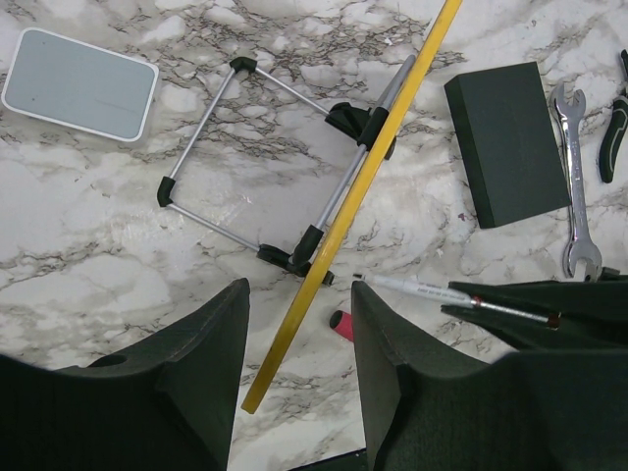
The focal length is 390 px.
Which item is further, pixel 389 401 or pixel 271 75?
pixel 271 75

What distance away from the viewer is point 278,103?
0.36 metres

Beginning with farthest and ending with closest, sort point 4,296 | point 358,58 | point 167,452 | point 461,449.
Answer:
point 358,58
point 4,296
point 167,452
point 461,449

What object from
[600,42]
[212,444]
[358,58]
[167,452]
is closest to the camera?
[167,452]

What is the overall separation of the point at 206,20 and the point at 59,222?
221 millimetres

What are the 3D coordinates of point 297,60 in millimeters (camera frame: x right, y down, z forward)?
(-19, -173, 368)

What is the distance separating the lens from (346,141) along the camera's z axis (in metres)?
0.38

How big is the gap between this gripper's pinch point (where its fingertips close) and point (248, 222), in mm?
213

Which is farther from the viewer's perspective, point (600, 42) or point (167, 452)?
point (600, 42)

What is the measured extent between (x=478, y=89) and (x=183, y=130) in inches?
11.40

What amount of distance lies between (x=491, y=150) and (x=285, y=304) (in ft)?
0.84

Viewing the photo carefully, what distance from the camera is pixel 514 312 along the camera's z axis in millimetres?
236

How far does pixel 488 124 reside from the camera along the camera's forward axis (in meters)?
0.39

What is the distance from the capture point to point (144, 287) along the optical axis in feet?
1.08

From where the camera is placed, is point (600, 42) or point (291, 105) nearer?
point (291, 105)

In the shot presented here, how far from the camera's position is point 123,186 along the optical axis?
32.8 centimetres

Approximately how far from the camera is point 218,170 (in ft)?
1.14

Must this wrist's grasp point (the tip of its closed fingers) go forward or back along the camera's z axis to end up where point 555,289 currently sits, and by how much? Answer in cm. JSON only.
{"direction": "forward", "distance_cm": 6.6}

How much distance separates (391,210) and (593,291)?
20.7 cm

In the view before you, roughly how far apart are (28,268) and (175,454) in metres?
0.32

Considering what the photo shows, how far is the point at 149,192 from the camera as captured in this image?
0.33m

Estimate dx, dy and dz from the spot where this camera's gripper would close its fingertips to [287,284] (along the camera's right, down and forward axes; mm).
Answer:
(-21, 22, 208)

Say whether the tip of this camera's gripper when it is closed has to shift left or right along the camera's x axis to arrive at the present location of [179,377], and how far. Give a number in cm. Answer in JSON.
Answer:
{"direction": "left", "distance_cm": 2.0}

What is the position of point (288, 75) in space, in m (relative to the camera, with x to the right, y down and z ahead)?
(-0.027, -0.158, 0.366)

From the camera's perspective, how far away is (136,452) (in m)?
0.06

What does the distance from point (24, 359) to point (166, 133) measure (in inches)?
8.61

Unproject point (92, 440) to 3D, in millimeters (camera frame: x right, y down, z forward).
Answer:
(-31, 27, 52)
